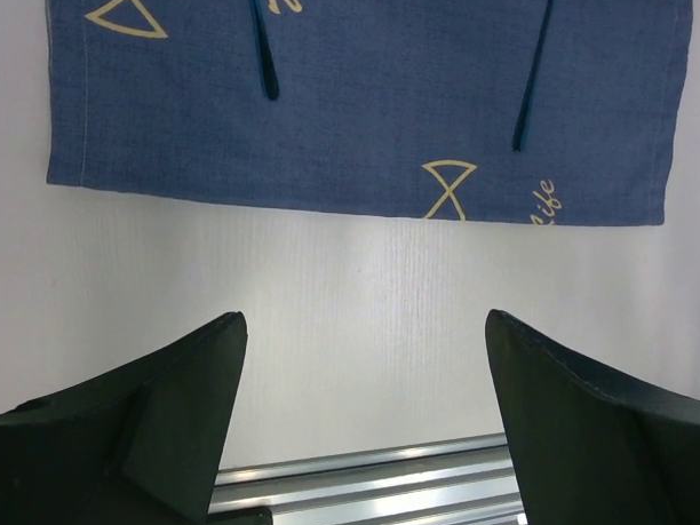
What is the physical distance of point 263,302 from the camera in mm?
358

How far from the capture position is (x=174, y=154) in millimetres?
318

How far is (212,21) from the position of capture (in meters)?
0.313

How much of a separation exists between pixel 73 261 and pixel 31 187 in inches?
2.19

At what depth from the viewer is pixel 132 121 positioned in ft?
1.009

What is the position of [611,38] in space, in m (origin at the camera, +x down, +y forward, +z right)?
(-0.205, 0.398, 0.239)

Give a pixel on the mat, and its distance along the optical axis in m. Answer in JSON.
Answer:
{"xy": [367, 103], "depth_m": 0.353}

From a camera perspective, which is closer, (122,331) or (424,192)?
(122,331)

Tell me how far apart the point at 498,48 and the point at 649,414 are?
1.241 ft

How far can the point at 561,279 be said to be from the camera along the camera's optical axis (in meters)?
0.430

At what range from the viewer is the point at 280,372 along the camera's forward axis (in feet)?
1.217

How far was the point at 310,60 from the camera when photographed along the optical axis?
13.22 inches

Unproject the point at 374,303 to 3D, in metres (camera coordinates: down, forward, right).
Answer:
(0.035, 0.384, 0.021)

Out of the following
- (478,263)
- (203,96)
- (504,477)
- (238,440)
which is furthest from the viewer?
(504,477)

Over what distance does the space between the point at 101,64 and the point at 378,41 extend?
0.197m

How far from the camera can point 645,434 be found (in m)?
0.062

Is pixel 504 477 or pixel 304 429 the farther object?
pixel 504 477

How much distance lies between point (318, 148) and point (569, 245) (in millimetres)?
260
